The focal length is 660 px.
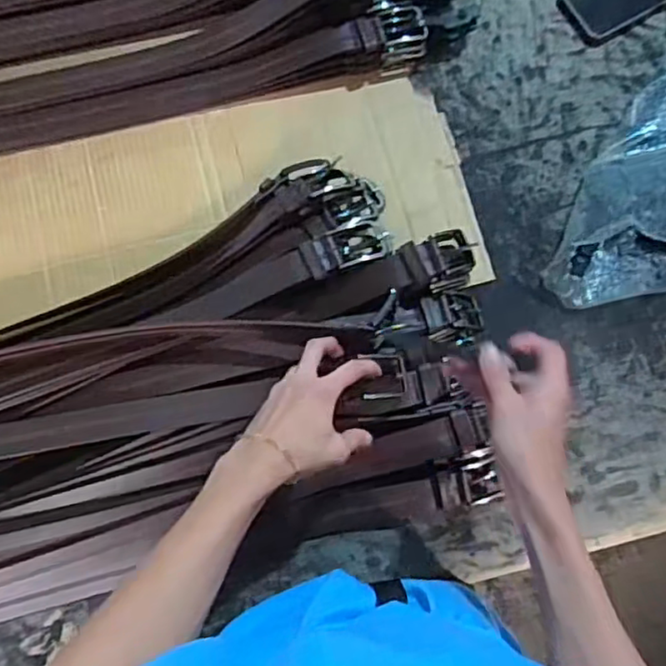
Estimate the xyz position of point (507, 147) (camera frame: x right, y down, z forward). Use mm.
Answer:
(199, -212, 758)

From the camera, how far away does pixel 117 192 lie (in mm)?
736

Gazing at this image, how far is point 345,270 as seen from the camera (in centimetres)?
65.5

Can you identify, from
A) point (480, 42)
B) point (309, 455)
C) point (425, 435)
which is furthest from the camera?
point (480, 42)

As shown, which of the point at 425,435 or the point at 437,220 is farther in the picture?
the point at 437,220

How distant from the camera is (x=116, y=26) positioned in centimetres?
75.6

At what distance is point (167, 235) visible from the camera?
0.722 m

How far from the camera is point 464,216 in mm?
728

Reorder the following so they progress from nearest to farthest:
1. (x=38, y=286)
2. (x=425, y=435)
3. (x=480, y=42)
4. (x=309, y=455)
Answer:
(x=309, y=455) → (x=425, y=435) → (x=38, y=286) → (x=480, y=42)

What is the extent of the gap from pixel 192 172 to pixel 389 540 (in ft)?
1.476

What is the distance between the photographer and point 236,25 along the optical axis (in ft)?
2.409

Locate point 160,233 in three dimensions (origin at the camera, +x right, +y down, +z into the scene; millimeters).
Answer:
(-189, -108, 723)

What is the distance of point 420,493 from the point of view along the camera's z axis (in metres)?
0.665

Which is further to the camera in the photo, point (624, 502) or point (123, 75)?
point (123, 75)

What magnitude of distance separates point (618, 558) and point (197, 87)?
51.27 inches

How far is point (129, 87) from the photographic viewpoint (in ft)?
2.476

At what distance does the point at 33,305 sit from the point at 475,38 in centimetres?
58.8

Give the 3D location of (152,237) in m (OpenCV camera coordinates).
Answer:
(-0.198, -0.105, 0.722)

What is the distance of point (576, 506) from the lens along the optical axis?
2.235ft

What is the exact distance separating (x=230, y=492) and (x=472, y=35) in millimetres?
605

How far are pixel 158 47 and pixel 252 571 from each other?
0.581m

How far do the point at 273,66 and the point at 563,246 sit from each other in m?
0.375

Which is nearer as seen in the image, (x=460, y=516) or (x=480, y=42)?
(x=460, y=516)
